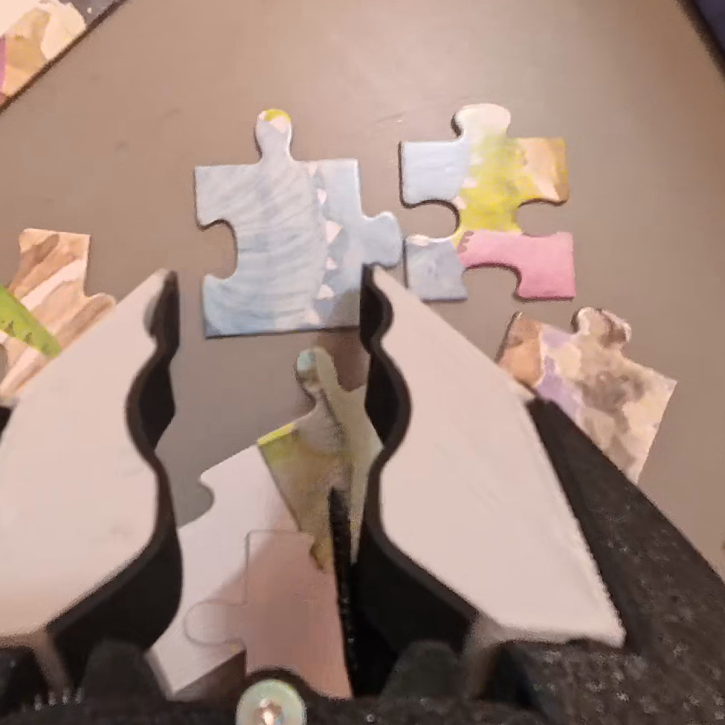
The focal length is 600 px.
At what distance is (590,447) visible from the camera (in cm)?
9.1

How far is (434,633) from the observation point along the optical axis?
71 mm

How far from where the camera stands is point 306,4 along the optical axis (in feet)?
0.541

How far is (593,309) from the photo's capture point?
17.5 centimetres

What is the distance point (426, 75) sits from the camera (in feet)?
0.559

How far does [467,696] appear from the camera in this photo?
0.229 feet

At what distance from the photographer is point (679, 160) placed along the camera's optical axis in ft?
0.597

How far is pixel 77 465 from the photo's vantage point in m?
0.077

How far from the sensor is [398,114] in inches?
6.64

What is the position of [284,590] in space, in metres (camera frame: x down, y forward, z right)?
(0.058, 0.157, -0.022)
